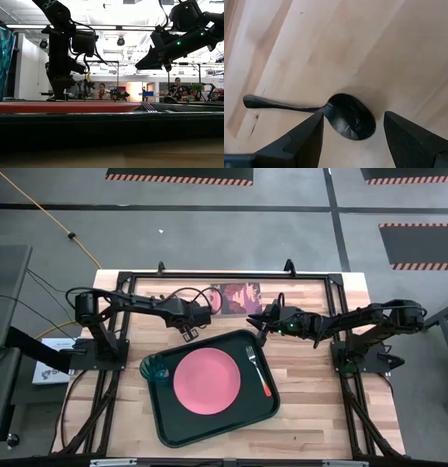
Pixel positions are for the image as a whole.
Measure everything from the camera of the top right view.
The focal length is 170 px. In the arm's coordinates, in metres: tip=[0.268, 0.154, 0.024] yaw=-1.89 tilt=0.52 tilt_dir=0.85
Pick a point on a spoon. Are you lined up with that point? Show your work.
Spoon: pixel (349, 116)
Going straight down, the gripper lands at: (373, 107)
Gap right in the image ≈ -0.016 m
Gap up in the image ≈ -0.007 m
Image right, in the arm's axes = (cos(yaw), sin(yaw)) = (cos(-1.89), sin(-1.89)) = (-0.314, -0.949)
Image up, in the arm's axes = (-sin(yaw), cos(yaw)) = (0.949, -0.314)
Move = gap right * image right + gap up * image up = -0.016 * (-0.314, -0.949) + (-0.007) * (0.949, -0.314) = (-0.002, 0.017) m
Target = tip + move = (0.268, 0.154) + (-0.002, 0.017) = (0.266, 0.171) m
Distance to move = sqrt((-0.002)^2 + 0.017^2) = 0.017 m
Lined up (within 0.02 m)? 0.017 < 0.02, so yes
